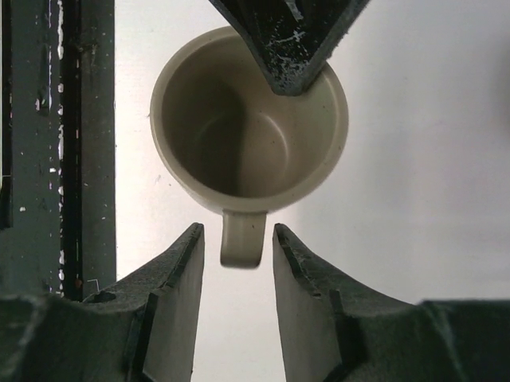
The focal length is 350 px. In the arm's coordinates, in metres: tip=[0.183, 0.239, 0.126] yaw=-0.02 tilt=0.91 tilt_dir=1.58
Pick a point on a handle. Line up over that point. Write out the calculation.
Handle: pixel (243, 224)
Going straight down, the gripper lands at: (239, 229)
Offset right in the image ≈ 0.003 m
Offset up in the image ≈ 0.006 m
Image right, in the arm's axes = (cos(yaw), sin(yaw)) = (cos(-0.02), sin(-0.02)) = (1.000, -0.020)
Image up, in the arm's axes = (-sin(yaw), cos(yaw)) = (0.020, 1.000)
Move = offset right * image right + offset up * image up = 0.003 * (1.000, -0.020) + 0.006 * (0.020, 1.000) = (0.003, 0.006) m
New position = tip + move = (0.183, 0.239) + (0.003, 0.006) = (0.186, 0.245) m
Distance to move = sqrt(0.003^2 + 0.006^2) = 0.007 m
Lined up before moving (within 0.02 m)? 0.007 < 0.02, so yes
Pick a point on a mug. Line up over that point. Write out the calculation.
Mug: pixel (250, 143)
Going straight down, the gripper lands at: (239, 229)
Offset right in the image ≈ 0.005 m
Offset up in the image ≈ 0.038 m
Image right, in the arm's axes = (cos(yaw), sin(yaw)) = (cos(-0.02), sin(-0.02)) = (1.000, -0.020)
Image up, in the arm's axes = (-sin(yaw), cos(yaw)) = (0.020, 1.000)
Move = offset right * image right + offset up * image up = 0.005 * (1.000, -0.020) + 0.038 * (0.020, 1.000) = (0.006, 0.038) m
New position = tip + move = (0.183, 0.239) + (0.006, 0.038) = (0.189, 0.277) m
Distance to move = sqrt(0.006^2 + 0.038^2) = 0.038 m
Lined up before moving (within 0.02 m)? 0.038 >= 0.02, so no
